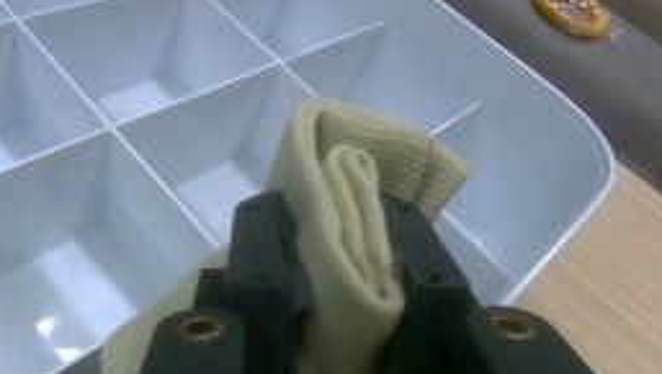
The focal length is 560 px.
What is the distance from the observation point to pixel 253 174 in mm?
258

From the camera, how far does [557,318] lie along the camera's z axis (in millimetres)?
278

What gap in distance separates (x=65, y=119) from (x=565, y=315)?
9.53 inches

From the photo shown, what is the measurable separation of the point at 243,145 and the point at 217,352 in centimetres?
19.4

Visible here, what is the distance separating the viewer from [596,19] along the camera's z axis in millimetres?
2174

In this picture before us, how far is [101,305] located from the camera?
194mm

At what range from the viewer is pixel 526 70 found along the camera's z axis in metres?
0.24

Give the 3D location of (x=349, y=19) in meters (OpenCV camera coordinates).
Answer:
(0.008, -0.085, 0.291)

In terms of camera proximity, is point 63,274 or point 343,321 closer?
point 343,321

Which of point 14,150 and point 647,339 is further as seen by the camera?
point 647,339

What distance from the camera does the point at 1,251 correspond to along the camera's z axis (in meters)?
0.18

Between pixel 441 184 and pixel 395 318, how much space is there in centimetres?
5.4

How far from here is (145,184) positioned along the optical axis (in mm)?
176

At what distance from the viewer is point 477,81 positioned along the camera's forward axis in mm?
259

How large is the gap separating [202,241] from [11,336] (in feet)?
0.25

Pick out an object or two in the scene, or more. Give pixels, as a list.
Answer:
- folded beige cloth [351,223]

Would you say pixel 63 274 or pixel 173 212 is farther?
pixel 63 274

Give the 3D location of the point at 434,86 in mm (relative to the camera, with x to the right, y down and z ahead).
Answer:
(48, -47, 273)
